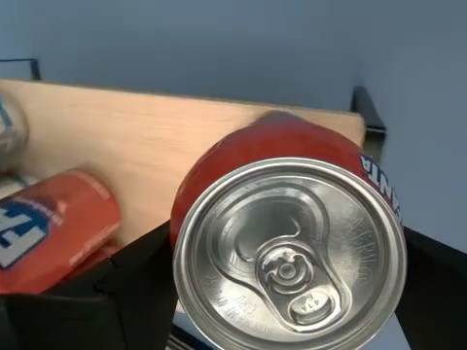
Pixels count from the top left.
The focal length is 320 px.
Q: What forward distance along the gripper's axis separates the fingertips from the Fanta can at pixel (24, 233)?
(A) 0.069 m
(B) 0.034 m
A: A
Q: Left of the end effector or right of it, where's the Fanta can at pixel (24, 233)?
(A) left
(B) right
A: A
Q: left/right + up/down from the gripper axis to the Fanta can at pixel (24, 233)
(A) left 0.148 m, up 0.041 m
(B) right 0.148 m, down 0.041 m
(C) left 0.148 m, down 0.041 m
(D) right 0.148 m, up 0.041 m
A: C
